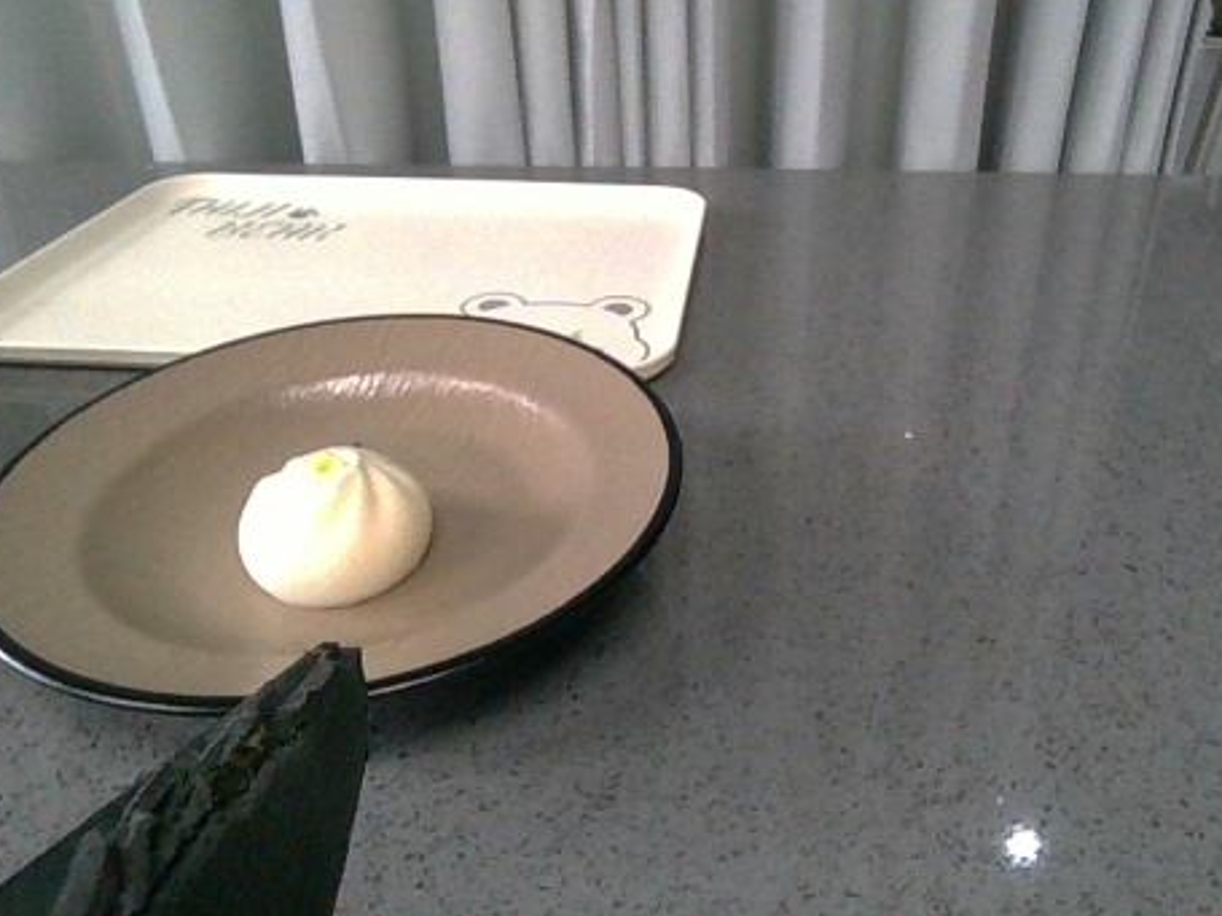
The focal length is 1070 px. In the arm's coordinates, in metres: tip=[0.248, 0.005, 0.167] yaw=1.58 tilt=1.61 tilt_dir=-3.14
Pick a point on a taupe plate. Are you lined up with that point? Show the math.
Taupe plate: at (103, 578)
Going straight down, the gripper lands: below the picture
Gap right in the picture ≈ -0.189 m
Gap up in the picture ≈ 0.186 m
Picture right, in the arm's axes = (cos(yaw), sin(yaw)) = (cos(1.58), sin(1.58)) = (-0.009, 1.000)
Picture up, in the arm's axes = (-sin(yaw), cos(yaw)) = (-1.000, -0.009)
Move = gap right × picture right + gap up × picture up = -0.189 × (-0.009, 1.000) + 0.186 × (-1.000, -0.009) = (-0.184, -0.191) m
Target = tip + move = (0.248, 0.005) + (-0.184, -0.191) = (0.064, -0.186) m
Distance to move = √((-0.184)² + (-0.191)²) = 0.265 m
Lined up (within 0.02 m)? 0.265 ≥ 0.02, so no
